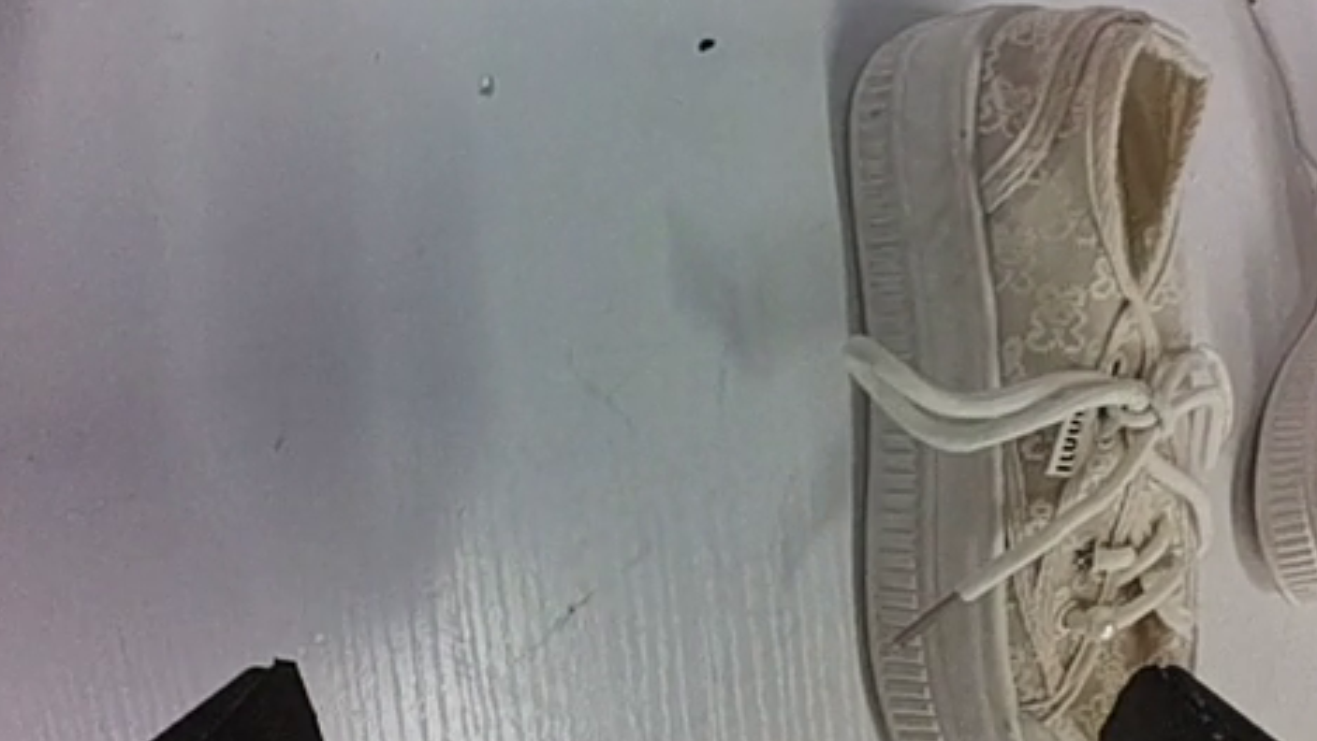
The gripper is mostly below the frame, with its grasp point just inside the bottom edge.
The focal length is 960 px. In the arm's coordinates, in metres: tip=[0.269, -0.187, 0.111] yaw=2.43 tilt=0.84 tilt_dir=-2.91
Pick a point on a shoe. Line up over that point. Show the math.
Shoe: pixel (1048, 408)
Spot straight below the gripper: (433, 580)
Error right in the image ~ 0.118 m
Error up in the image ~ 0.037 m
Image right, in the arm's axes = (cos(yaw), sin(yaw)) = (cos(2.43), sin(2.43)) = (-0.757, 0.653)
Image up, in the arm's axes = (-sin(yaw), cos(yaw)) = (-0.653, -0.757)
Move = error right * image right + error up * image up = 0.118 * (-0.757, 0.653) + 0.037 * (-0.653, -0.757) = (-0.113, 0.049) m
Goal = tip + move = (0.269, -0.187) + (-0.113, 0.049) = (0.156, -0.138) m
Length of the move = sqrt((-0.113)**2 + 0.049**2) = 0.123 m
Lined up to begin with (within 0.02 m)? 0.123 >= 0.02, so no
